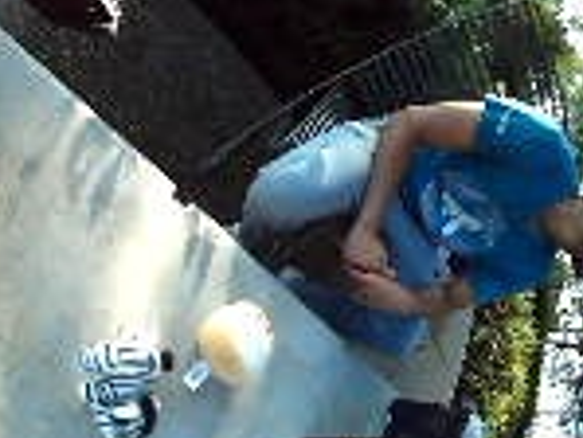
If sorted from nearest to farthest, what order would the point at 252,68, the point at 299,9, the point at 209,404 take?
1. the point at 209,404
2. the point at 299,9
3. the point at 252,68

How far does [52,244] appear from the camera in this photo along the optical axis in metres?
0.298

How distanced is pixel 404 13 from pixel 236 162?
0.938 m

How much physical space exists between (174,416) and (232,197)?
0.859 meters

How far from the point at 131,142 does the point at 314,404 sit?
95.2 cm

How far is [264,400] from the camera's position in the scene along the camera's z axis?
1.783ft

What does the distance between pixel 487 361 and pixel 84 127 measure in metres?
4.753

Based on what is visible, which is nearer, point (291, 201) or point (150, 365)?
point (150, 365)

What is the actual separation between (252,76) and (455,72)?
0.922 meters

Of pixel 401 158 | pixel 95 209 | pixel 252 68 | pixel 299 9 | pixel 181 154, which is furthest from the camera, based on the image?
pixel 252 68

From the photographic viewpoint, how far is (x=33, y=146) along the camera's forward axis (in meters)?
0.286

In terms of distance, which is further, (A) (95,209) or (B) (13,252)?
(A) (95,209)

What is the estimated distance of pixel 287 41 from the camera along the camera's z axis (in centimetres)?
128.2

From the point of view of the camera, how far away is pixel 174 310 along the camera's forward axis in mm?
422

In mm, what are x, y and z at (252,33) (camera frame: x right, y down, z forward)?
(-157, -907, 1290)

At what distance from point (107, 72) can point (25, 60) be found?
0.636 m

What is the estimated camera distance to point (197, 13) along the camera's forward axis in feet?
3.543

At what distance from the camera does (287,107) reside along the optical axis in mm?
1067

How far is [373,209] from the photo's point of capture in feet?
2.304

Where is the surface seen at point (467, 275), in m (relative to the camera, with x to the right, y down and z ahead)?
(0.516, 0.153, 0.792)

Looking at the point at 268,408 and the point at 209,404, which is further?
the point at 268,408

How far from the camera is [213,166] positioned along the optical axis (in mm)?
1074

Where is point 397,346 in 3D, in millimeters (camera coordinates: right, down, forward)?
(326, 370, 823)
